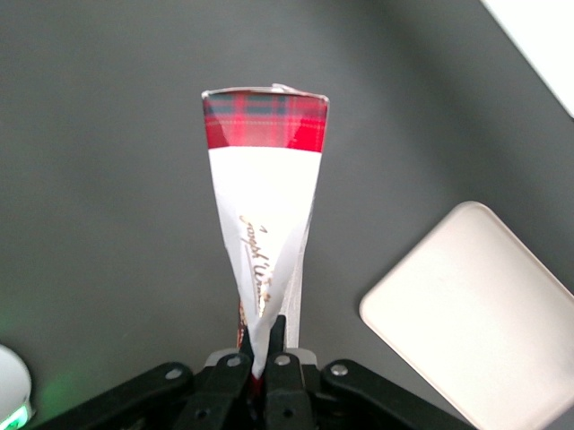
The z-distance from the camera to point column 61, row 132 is 21 inches.
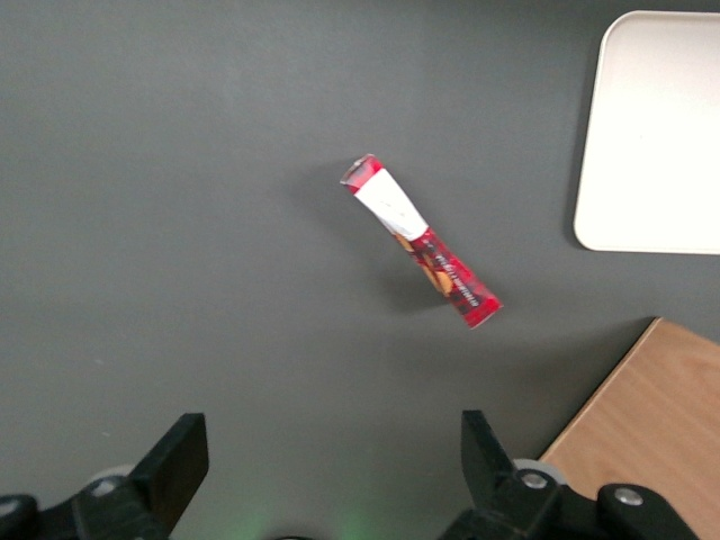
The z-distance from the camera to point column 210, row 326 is 23 inches.
